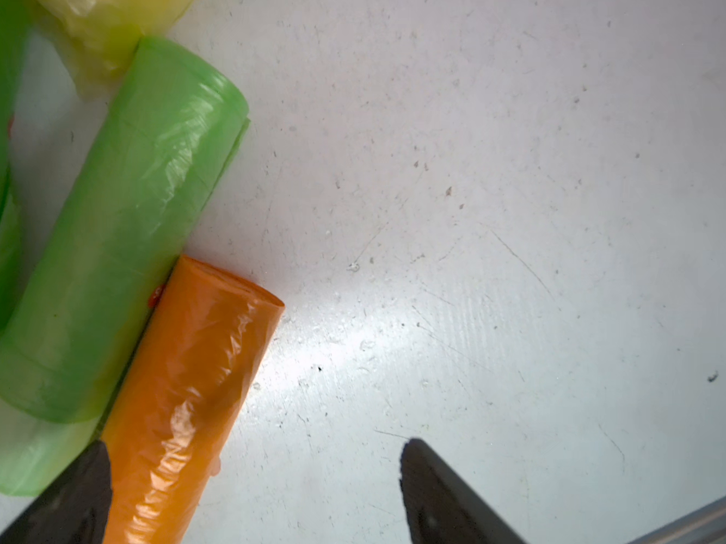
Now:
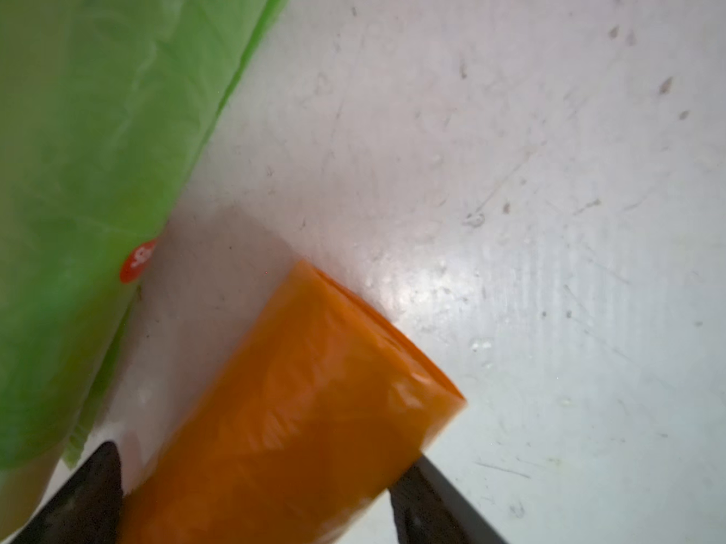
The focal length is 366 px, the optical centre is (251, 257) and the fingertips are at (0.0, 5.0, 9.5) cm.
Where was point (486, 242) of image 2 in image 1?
[362, 281]
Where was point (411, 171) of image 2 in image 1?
[313, 240]
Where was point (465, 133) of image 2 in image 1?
[342, 218]
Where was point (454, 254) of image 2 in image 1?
[344, 289]
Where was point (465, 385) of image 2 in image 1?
[361, 374]
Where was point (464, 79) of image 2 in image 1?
[338, 189]
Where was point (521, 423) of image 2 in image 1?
[399, 400]
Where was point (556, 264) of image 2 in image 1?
[405, 293]
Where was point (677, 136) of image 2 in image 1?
[460, 218]
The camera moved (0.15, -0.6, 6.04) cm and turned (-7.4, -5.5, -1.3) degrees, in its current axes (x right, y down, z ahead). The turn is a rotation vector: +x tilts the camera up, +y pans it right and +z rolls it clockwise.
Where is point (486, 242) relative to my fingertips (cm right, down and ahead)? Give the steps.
Match in image 1: (362, 281)
Lens distortion: small
Corrected for the turn = (362, 281) rotated by (7.4, 5.5, 1.3) degrees = (402, 237)
Parallax in x = 402 - 486 = -84 px
Pixels from centre = 402 - 251 = 151 px
Depth = (focal length * move right - pixels from centre * move ahead) / parallax = (366 * 0.15 - 151 * 6.04) / (-84) = (54.9 - 912.04) / (-84) = -857.14 / (-84) = 10.2 cm
Right of the camera = (x - centre x) * depth / focal length = (486 - 251) * 10.2 / 366 = 6.5 cm
Down from the camera = (y - centre y) * depth / focal length = (242 - 257) * 10.2 / 366 = -0.4 cm
Offset = (right, down, depth) - fingertips = (6.5, -0.4, 10.2) - (0.0, 5.0, 9.5) = (6.5, -5.4, 0.7) cm
Would the fingertips close on that exact spot? no
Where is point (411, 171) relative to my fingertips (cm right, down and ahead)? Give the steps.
Match in image 1: (313, 240)
Lens distortion: small
Corrected for the turn = (313, 240) rotated by (7.4, 5.5, 1.3) degrees = (352, 193)
Parallax in x = 352 - 411 = -59 px
Pixels from centre = 352 - 251 = 101 px
Depth = (focal length * move right - pixels from centre * move ahead) / parallax = (366 * 0.15 - 101 * 6.04) / (-59) = (54.9 - 610.04) / (-59) = -555.14 / (-59) = 9.4 cm
Right of the camera = (x - centre x) * depth / focal length = (411 - 251) * 9.4 / 366 = 4.1 cm
Down from the camera = (y - centre y) * depth / focal length = (171 - 257) * 9.4 / 366 = -2.2 cm
Offset = (right, down, depth) - fingertips = (4.1, -2.2, 9.4) - (0.0, 5.0, 9.5) = (4.1, -7.2, -0.1) cm
Would the fingertips close on that exact spot? no
